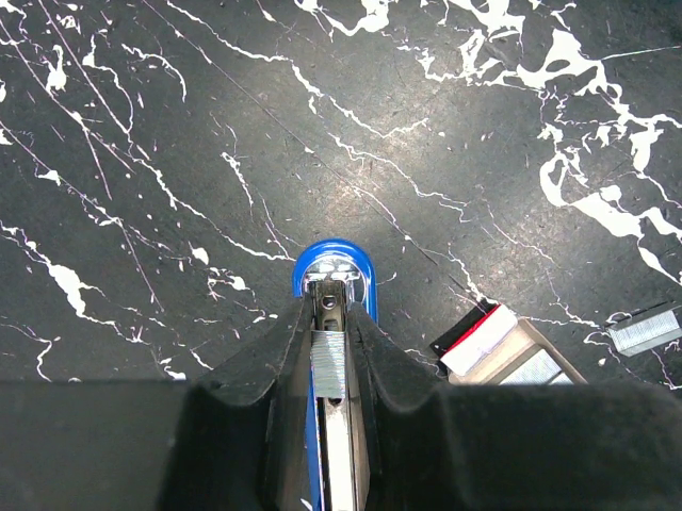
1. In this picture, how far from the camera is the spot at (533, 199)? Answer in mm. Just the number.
181
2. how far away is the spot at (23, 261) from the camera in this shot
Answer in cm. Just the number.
20.3
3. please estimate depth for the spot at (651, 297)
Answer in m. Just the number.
0.179
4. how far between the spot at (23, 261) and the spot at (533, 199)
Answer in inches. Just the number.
9.5
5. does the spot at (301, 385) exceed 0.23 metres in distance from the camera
no
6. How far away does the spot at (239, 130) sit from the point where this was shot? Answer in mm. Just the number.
191
